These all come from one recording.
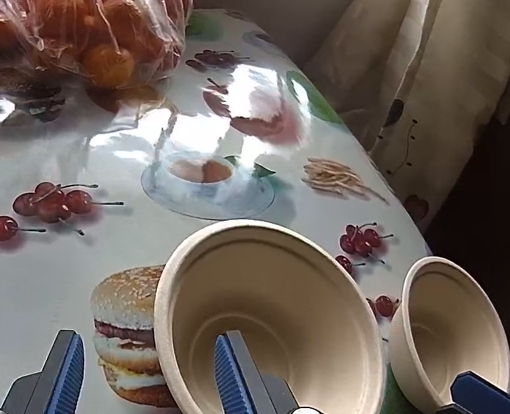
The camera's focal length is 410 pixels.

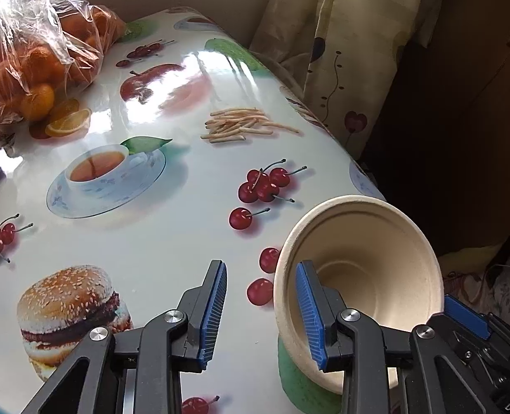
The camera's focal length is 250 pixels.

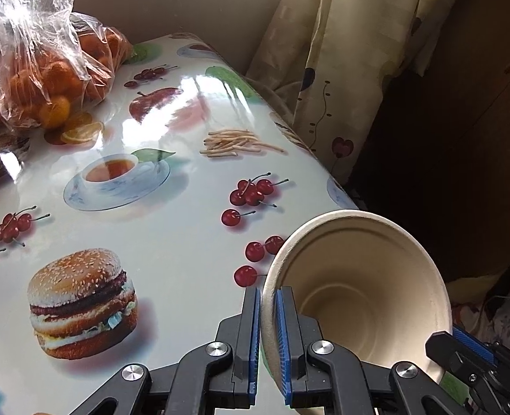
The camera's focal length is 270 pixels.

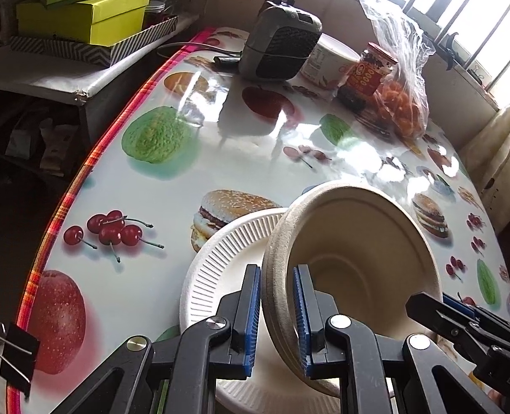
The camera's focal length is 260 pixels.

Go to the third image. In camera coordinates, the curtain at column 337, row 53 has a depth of 15.1 inches.
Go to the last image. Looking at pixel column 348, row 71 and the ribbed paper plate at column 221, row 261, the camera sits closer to the ribbed paper plate at column 221, row 261.
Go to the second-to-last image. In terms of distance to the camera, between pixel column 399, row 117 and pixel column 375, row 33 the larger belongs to pixel column 399, row 117.
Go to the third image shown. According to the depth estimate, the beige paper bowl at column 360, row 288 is 6.9 inches from the camera.
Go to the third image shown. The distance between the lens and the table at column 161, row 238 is 8.7 inches.
